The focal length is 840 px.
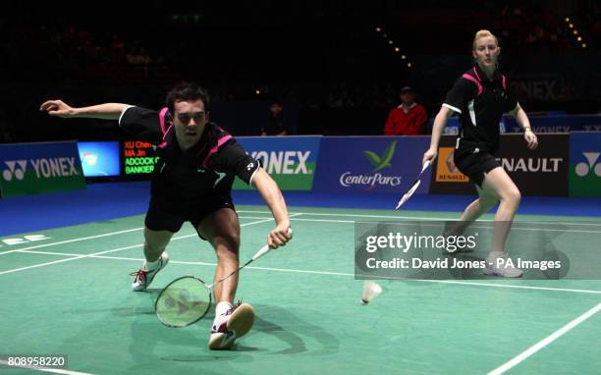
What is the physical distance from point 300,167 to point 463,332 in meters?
9.48

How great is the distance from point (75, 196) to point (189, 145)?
33.1 ft

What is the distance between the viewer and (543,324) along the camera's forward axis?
17.3ft

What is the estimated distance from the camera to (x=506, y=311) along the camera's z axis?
5.64 meters

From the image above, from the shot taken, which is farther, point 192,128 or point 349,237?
point 349,237

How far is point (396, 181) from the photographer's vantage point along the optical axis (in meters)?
13.5

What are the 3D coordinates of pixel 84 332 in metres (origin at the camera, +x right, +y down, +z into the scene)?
(-1.33, 0.89, 5.19)

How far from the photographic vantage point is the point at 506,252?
26.0ft

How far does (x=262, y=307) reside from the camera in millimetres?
5898

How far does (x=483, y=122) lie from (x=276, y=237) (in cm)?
330

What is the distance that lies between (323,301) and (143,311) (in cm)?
127

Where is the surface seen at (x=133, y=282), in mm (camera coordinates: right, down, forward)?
(-1348, 763, 6770)

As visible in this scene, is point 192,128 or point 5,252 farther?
point 5,252

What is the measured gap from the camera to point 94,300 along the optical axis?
20.3ft

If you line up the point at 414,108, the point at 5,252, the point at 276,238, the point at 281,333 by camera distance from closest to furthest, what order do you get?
1. the point at 276,238
2. the point at 281,333
3. the point at 5,252
4. the point at 414,108

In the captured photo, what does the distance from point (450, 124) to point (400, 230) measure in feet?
29.0

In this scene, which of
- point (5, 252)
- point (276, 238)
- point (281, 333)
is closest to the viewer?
point (276, 238)

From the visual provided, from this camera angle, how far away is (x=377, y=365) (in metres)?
4.39

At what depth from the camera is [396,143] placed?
13500mm

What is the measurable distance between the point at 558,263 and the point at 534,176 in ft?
18.5

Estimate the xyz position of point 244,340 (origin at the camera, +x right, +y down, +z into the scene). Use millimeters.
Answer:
(-336, 908, 5000)

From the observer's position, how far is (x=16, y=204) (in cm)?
1316
